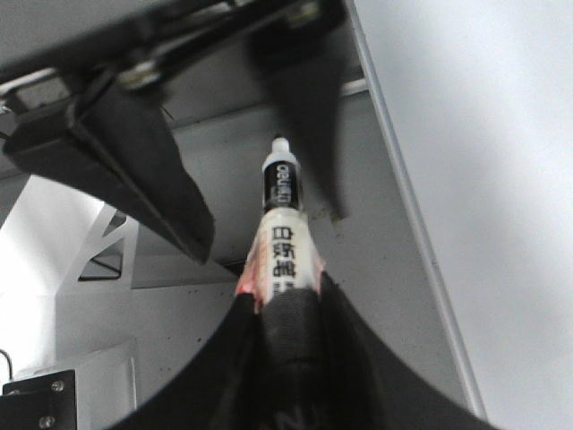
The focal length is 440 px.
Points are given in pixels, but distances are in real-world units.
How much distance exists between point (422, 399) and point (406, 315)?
3.308 ft

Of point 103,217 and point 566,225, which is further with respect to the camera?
point 103,217

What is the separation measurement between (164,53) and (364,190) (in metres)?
1.001

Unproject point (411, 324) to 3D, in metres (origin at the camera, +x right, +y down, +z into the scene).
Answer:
(0.290, 0.273, 1.007)

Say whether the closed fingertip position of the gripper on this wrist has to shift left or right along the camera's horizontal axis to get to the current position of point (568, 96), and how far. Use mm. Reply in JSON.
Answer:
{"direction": "right", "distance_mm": 185}

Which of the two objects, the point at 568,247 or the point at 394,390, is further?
the point at 568,247

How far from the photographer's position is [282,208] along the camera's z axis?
0.481 ft

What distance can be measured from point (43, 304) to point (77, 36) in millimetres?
432

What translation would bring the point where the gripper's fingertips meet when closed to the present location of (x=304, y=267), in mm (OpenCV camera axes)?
(3, -15, 4)

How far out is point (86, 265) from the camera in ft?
1.688

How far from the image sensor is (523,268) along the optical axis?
0.327m

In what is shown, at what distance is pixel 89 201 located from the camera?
450 mm

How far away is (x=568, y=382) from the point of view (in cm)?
29.7

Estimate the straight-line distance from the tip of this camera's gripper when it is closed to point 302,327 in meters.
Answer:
0.025

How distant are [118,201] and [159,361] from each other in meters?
0.487

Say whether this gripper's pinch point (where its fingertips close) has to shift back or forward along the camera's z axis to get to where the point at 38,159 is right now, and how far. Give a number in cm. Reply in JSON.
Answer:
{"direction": "forward", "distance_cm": 3.8}

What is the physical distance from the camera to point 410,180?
17.38 inches

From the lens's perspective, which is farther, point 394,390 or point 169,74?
point 169,74

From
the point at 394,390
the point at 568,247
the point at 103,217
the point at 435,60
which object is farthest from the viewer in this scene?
the point at 103,217

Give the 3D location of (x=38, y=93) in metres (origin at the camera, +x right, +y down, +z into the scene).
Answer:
(-0.087, -0.039, 0.158)

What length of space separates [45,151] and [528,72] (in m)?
0.315

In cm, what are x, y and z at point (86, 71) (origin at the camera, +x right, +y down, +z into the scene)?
(-6.9, -4.7, 15.5)

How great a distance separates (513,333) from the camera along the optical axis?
337 millimetres

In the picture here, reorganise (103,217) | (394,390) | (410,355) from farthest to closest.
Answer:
1. (410,355)
2. (103,217)
3. (394,390)

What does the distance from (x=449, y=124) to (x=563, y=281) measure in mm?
158

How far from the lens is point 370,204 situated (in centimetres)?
111.8

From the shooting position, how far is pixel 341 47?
17.6 cm
